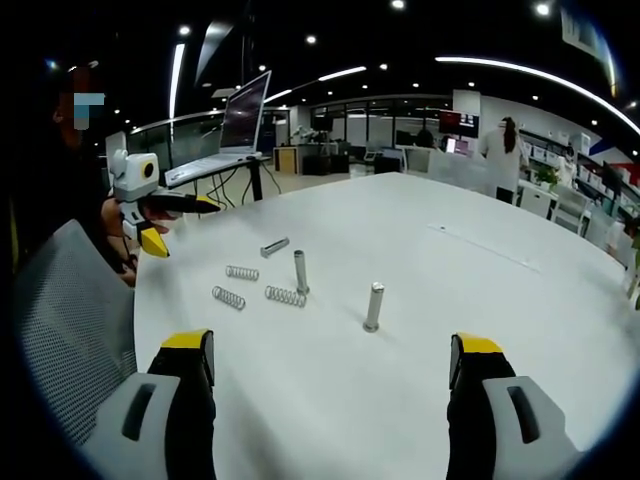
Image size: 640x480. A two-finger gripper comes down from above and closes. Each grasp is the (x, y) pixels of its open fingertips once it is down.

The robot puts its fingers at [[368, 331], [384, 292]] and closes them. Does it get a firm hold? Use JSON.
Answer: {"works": true}

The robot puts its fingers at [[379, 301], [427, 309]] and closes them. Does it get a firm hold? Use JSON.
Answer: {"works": false, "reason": "finger_hits_object"}

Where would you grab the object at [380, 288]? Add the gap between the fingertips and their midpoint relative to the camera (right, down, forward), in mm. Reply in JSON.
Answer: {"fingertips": [[359, 318], [386, 301]], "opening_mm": 38, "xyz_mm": [45, 65, 200]}

